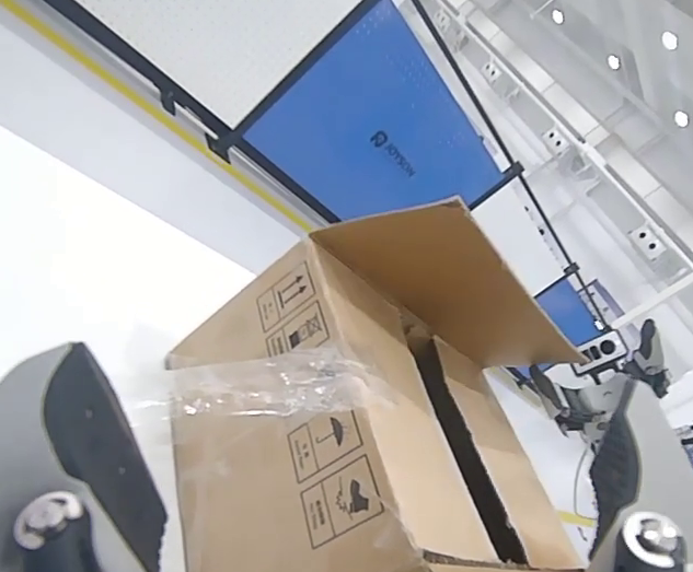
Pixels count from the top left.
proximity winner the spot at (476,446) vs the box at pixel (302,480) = the box at pixel (302,480)
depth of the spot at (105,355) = 37.8 centimetres
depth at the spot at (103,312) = 40.6 centimetres
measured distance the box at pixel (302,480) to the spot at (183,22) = 238.3 centimetres
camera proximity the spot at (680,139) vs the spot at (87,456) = the spot at (87,456)
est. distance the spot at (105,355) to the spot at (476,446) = 29.7 centimetres
